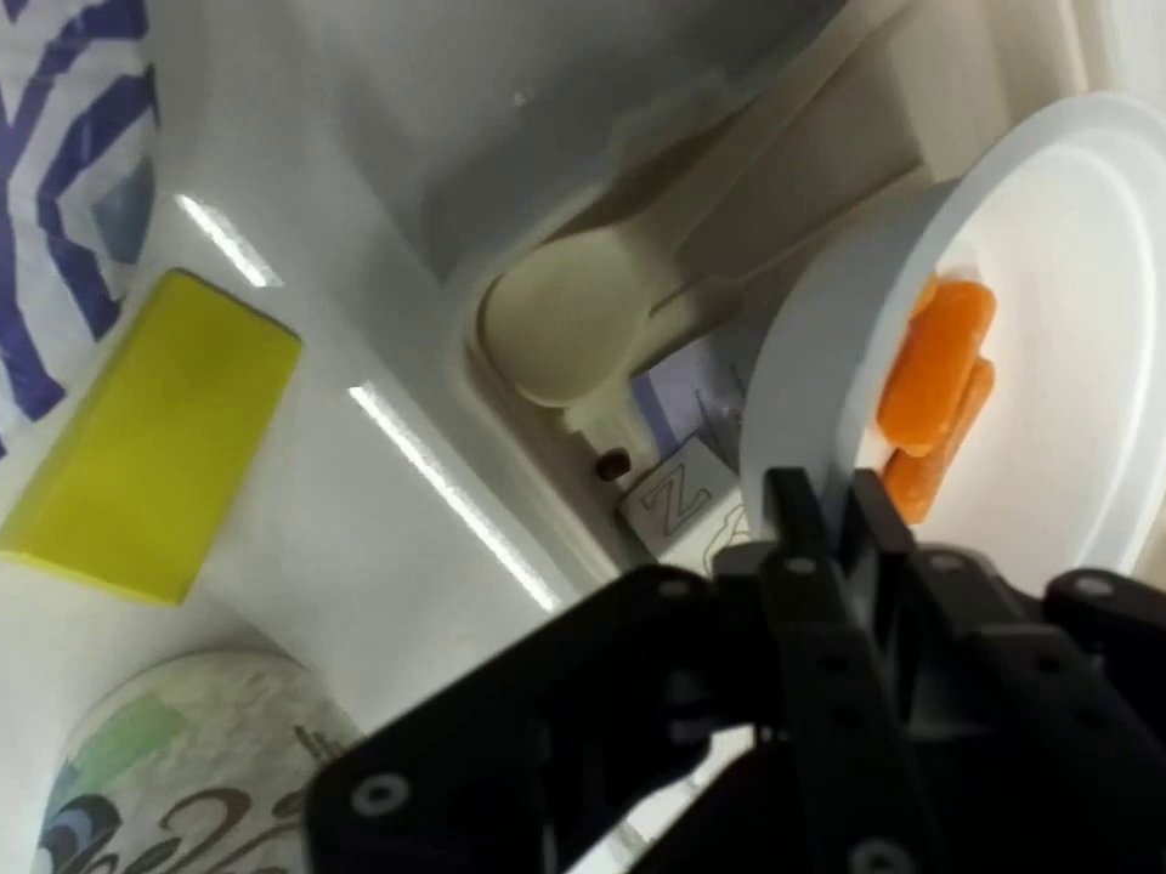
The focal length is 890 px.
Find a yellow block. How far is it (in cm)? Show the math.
Position in the image: (153, 438)
Endpoints: (82, 581), (241, 303)
Size in pixels = sqrt((241 - 82)**2 + (581 - 303)**2) = 320 px
True size ~ 6.1 cm
Distance = focal length * true size / size in pixels = 890 * 6.1 / 320 = 17.0 cm
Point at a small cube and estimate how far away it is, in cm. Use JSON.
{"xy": [675, 503], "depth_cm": 24.2}
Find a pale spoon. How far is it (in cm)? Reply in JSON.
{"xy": [565, 315], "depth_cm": 21.6}
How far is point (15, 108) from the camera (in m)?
0.140
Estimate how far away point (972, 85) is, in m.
0.289
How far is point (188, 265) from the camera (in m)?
0.179
